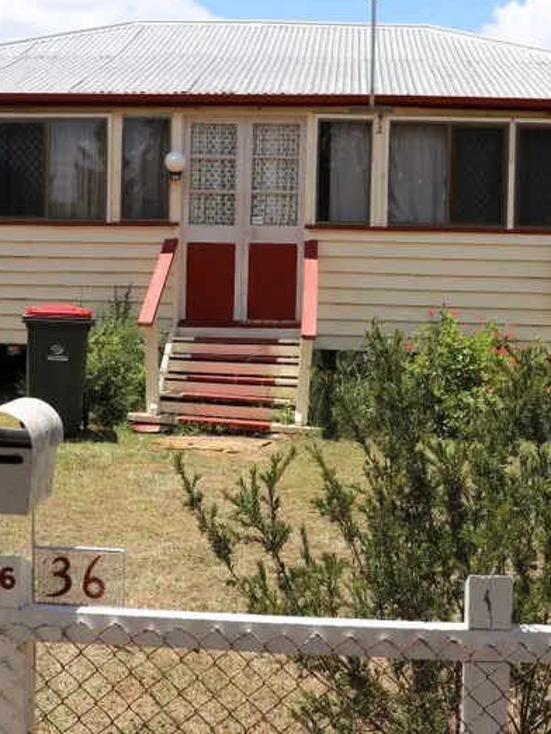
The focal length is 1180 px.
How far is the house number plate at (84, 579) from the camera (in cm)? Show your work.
Opposite edges: (33, 575), (124, 577)
Real size ≈ 23.6 cm
Size in pixels = sqrt((124 - 33)^2 + (577 - 575)^2) = 91 px
Distance from the camera = focal length * real size / size in pixels = 1180 * 23.6 / 91 = 306.0 cm
